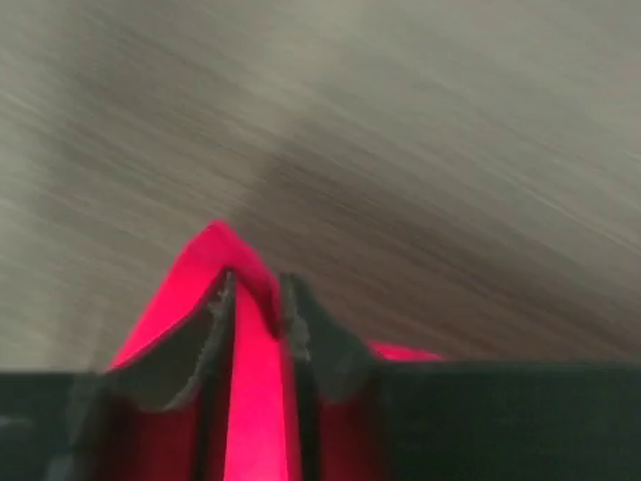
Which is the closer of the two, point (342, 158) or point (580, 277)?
point (342, 158)
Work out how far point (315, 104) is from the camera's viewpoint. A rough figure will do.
338 millimetres
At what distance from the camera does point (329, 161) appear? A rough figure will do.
348 millimetres
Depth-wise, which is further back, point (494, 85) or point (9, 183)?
point (494, 85)
